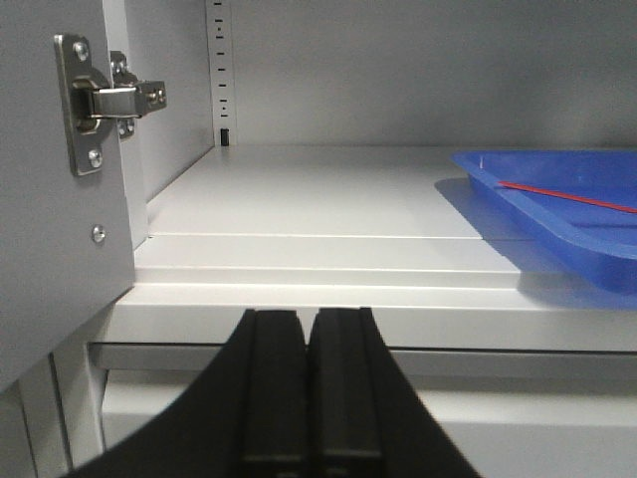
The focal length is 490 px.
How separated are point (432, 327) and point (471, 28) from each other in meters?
0.499

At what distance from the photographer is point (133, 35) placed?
1.191ft

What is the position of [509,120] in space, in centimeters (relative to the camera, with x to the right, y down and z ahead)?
(26.9, -13.1, 66.5)

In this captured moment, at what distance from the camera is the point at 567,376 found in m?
0.262

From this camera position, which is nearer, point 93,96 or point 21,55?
point 21,55

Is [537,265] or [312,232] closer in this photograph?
[537,265]

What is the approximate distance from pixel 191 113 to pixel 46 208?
37.2cm

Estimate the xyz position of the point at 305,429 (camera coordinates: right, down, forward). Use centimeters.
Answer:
(-0.1, 3.3, 7.6)

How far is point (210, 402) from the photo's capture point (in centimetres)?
7.8

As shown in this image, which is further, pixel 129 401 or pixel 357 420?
pixel 129 401

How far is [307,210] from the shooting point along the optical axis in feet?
1.278

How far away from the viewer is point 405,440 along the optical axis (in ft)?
0.240

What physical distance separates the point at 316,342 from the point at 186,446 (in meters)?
0.038

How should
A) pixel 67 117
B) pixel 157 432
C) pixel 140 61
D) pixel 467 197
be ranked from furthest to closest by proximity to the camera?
pixel 467 197 → pixel 140 61 → pixel 67 117 → pixel 157 432

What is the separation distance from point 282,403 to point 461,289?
20.9cm

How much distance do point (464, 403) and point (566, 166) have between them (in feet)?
0.917

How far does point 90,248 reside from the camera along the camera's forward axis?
22.6 centimetres

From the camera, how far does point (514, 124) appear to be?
66.6 centimetres

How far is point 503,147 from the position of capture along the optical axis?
2.168 feet

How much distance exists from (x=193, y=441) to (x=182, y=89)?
48.4 centimetres

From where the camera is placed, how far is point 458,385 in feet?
0.883

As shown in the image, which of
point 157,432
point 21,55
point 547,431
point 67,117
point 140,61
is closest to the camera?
point 157,432

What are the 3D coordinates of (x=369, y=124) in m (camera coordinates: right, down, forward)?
(0.083, -0.127, 0.669)
